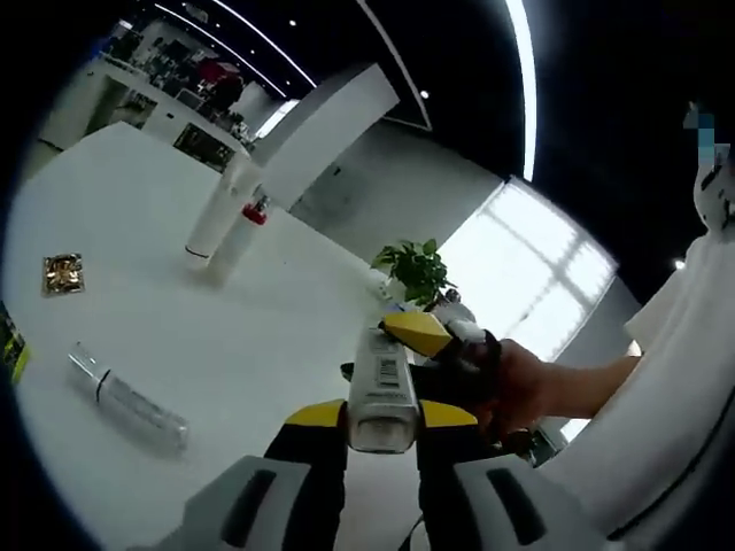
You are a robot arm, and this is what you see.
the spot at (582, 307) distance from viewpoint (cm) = 186.7
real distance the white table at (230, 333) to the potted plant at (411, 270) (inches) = 35.5
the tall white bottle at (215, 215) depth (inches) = 10.3
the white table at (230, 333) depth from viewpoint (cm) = 27.1
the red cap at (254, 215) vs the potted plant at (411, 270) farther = potted plant
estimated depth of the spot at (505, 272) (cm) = 228.7
